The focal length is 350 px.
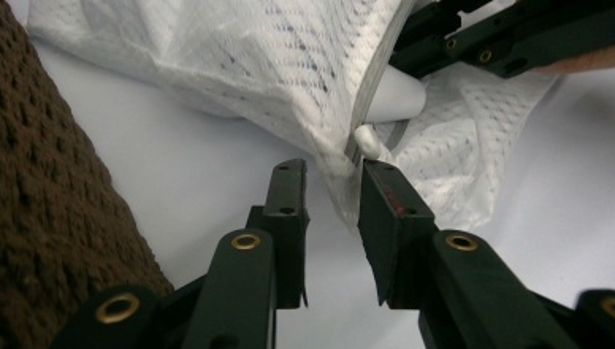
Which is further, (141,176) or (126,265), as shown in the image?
(141,176)

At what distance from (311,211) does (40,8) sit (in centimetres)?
22.2

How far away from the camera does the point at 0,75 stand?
12.8cm

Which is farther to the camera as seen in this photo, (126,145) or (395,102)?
(126,145)

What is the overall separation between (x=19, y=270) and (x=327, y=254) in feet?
0.418

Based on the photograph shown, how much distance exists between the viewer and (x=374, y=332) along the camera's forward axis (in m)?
0.159

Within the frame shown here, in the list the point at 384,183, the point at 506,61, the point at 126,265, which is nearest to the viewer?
the point at 384,183

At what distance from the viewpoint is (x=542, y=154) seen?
203mm

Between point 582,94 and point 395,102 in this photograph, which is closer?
point 395,102

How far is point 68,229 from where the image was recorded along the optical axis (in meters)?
0.102

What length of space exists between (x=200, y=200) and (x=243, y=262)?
132 mm

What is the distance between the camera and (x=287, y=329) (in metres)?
0.159

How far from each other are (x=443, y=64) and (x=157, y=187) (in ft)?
0.547

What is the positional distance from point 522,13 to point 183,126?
183 mm

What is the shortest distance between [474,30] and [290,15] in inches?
4.14

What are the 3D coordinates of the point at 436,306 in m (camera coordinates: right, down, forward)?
(0.026, 0.026, 0.069)

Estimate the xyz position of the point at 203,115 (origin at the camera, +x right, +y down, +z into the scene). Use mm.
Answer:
(-64, -37, 211)

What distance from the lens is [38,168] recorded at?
0.109 m

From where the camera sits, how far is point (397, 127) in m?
0.187

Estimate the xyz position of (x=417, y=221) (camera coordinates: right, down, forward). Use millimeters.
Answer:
(23, 10, 72)

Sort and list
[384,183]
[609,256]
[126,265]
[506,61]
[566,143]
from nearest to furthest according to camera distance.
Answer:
1. [384,183]
2. [126,265]
3. [506,61]
4. [609,256]
5. [566,143]

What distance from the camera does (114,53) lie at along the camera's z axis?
20.2cm

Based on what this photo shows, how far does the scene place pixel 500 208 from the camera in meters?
0.187
